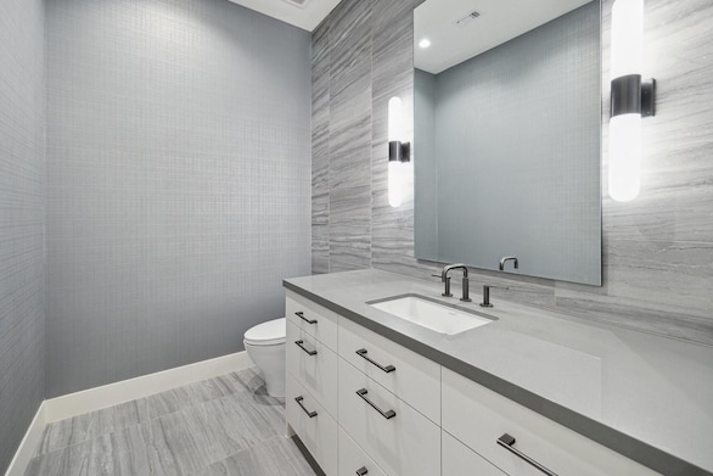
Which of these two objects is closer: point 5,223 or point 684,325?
point 684,325

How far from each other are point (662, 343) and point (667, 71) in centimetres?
79

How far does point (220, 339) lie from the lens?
2.53m

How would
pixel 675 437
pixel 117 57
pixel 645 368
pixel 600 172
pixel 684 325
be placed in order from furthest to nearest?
pixel 117 57
pixel 600 172
pixel 684 325
pixel 645 368
pixel 675 437

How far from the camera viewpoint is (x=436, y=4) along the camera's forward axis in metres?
1.68

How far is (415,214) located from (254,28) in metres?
2.02

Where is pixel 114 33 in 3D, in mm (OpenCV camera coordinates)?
(-1542, -1307, 2067)

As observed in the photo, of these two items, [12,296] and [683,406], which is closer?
[683,406]

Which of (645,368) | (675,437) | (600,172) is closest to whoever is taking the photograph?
(675,437)

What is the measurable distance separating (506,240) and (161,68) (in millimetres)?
2436

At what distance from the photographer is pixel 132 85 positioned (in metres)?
2.13

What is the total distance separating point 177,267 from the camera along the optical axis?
7.66 feet

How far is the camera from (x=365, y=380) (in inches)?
47.0

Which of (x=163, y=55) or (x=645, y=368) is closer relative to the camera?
(x=645, y=368)

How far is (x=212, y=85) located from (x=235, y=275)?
1.43m

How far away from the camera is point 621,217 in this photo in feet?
3.51

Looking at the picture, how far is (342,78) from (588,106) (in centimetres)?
176

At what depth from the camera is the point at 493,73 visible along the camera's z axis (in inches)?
58.1

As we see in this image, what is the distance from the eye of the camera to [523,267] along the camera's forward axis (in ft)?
4.45

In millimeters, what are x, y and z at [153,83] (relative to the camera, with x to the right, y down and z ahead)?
(-1372, -1048, 2201)

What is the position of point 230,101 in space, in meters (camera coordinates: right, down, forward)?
(-0.96, -1.04, 2.49)

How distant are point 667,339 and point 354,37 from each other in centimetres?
238

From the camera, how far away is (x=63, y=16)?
193 cm
